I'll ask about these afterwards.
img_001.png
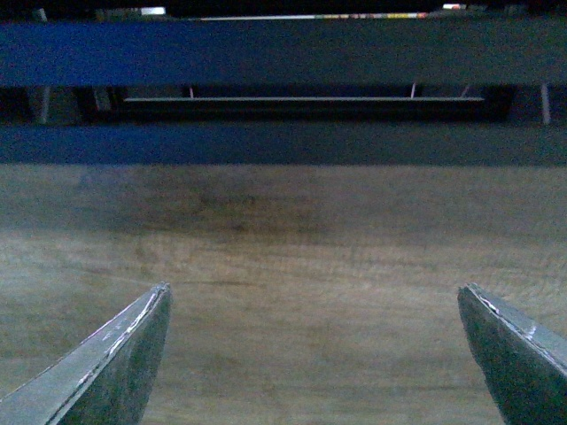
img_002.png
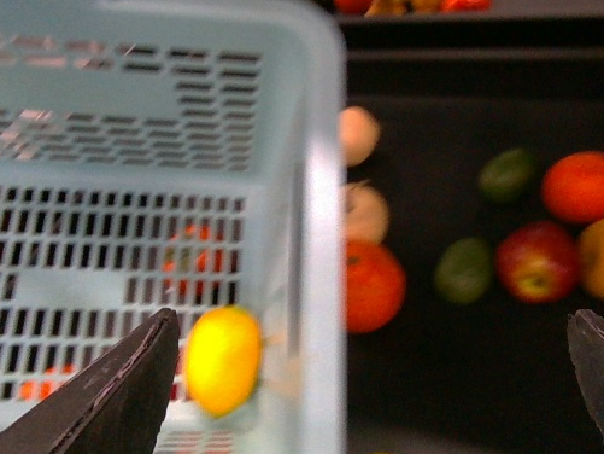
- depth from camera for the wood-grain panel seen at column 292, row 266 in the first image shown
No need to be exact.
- Approx. 266 millimeters
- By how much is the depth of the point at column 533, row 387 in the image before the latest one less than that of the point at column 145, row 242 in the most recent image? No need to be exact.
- 315 millimeters
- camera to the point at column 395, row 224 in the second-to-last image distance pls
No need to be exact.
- Approx. 242 millimeters
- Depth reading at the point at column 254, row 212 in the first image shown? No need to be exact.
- Approx. 244 millimeters
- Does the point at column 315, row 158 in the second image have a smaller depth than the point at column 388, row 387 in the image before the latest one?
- Yes
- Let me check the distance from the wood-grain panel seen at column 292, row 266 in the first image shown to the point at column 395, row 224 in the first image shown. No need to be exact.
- Approx. 81 millimeters
